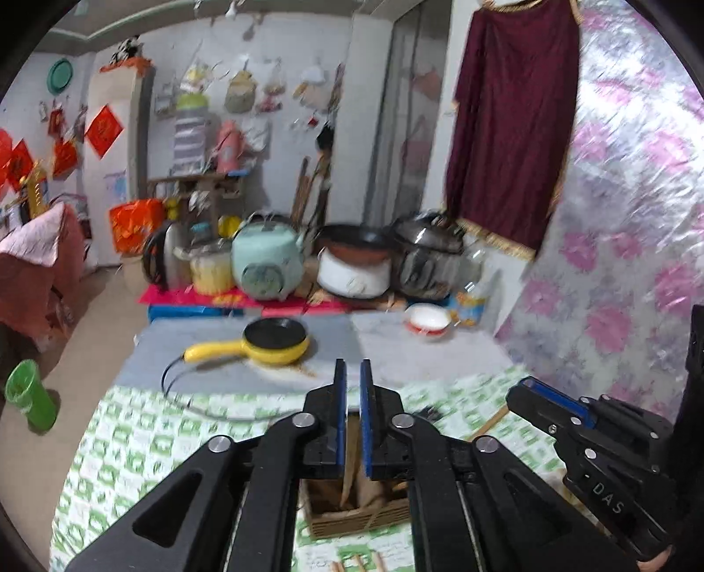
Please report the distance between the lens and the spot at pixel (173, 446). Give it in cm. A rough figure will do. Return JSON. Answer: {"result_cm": 32}
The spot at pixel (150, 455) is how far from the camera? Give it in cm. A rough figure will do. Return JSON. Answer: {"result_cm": 29}
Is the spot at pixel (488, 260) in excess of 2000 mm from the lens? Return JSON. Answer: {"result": false}
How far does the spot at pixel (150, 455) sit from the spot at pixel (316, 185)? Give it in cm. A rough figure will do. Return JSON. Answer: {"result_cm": 216}
